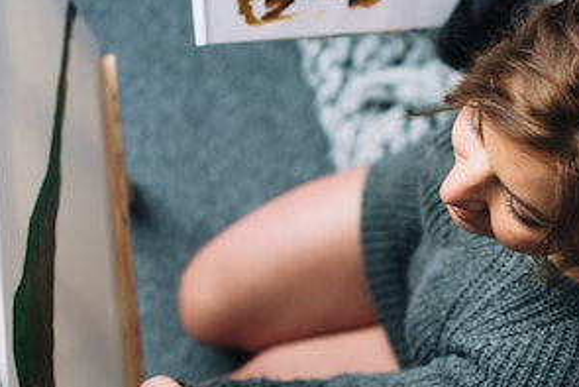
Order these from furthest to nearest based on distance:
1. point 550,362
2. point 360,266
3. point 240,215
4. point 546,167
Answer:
1. point 240,215
2. point 360,266
3. point 550,362
4. point 546,167

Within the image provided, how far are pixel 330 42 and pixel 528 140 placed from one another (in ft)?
2.45

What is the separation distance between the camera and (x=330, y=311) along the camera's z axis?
114 cm

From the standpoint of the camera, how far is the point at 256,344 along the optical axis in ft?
4.00

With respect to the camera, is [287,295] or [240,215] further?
[240,215]

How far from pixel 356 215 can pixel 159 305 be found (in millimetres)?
350

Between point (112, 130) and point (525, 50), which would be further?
point (112, 130)

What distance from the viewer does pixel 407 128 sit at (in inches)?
50.6

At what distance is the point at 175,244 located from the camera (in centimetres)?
135

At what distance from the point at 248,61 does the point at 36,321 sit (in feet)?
2.41

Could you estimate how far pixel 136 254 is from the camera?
1338mm

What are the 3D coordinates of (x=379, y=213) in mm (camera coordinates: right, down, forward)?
(91, 20, 1063)

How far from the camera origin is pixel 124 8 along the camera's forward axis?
55.8 inches

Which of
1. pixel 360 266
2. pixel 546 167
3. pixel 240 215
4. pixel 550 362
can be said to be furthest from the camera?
pixel 240 215

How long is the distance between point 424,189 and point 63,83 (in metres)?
0.35

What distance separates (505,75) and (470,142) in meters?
0.05

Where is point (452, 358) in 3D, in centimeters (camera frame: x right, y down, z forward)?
(13, 13, 86)

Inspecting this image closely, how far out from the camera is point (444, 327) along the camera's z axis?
0.89 m

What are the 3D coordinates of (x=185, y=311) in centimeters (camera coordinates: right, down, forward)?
(-12, 14, 124)

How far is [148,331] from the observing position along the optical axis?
51.7 inches

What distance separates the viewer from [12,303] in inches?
27.5

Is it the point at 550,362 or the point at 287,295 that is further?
the point at 287,295

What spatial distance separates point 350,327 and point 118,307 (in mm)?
256
